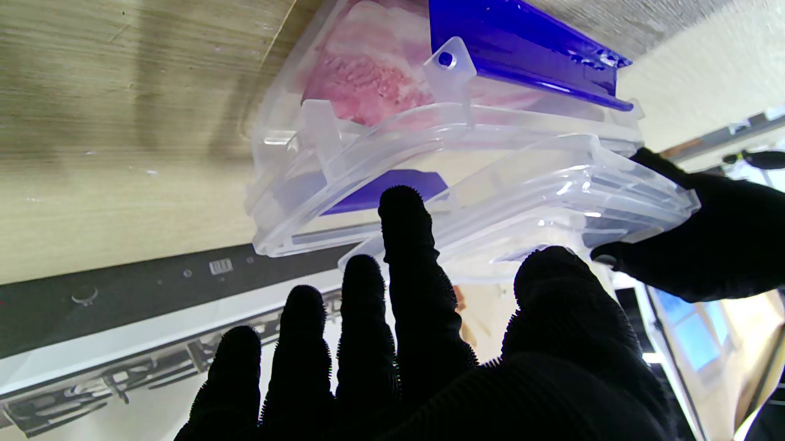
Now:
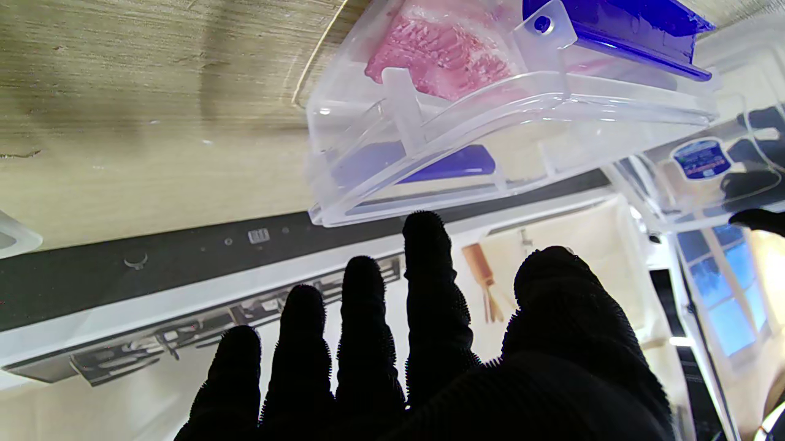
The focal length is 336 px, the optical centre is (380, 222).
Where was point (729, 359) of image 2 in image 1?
[698, 374]
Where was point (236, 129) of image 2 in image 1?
[181, 159]
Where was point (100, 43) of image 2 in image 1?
[20, 75]
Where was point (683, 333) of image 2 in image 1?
[652, 350]
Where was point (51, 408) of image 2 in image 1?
out of view
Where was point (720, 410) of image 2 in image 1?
[694, 425]
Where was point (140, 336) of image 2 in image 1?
[86, 378]
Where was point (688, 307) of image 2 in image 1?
[655, 324]
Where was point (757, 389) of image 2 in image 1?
[726, 403]
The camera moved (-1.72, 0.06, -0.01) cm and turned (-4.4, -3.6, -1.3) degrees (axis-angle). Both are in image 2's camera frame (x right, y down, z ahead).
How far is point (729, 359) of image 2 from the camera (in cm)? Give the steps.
In image 1: (698, 374)
Lens distortion: too large to triangulate
Estimated depth ≈ 111.1 cm
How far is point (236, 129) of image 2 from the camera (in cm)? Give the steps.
In image 1: (181, 159)
Lens distortion: small
Without the rotation = (181, 159) rotated by (4.4, 3.6, 1.3) degrees = (207, 130)
Shift in x = 207 - 236 = -29 px
Pixels from centre = 207 - 380 = -173 px
Depth = (focal length × move right - pixels from centre × move ahead) / shift = (336 × (-1.72) - (-173) × (-0.01)) / (-29) = (-577.92 - 1.73) / (-29) = -579.65 / (-29) = 20.0 cm
